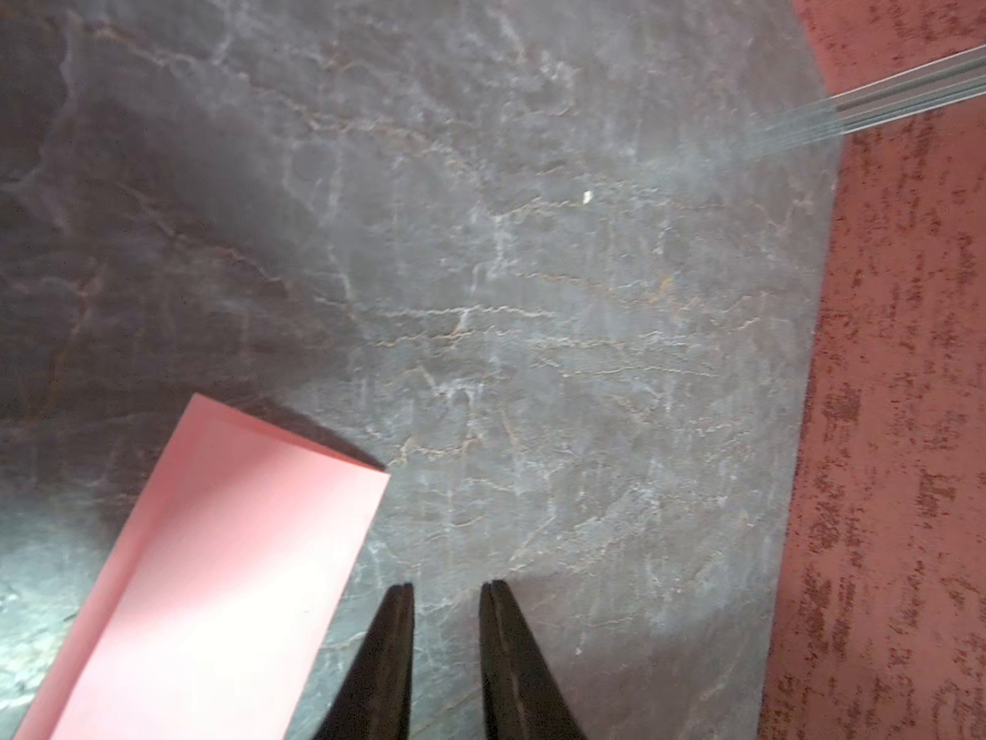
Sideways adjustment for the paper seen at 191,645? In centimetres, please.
From here, 7.7 centimetres to the left.

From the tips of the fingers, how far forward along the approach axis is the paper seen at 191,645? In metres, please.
I'd say 0.014 metres.

